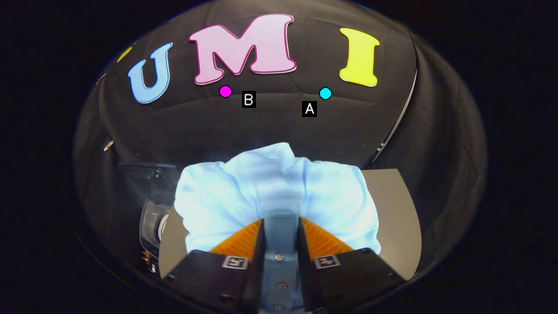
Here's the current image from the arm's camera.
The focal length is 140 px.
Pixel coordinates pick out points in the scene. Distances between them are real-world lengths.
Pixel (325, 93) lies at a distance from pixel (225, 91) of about 34.0cm.
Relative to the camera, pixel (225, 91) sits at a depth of 39.7cm.
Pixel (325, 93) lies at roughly 41.3cm from the camera.
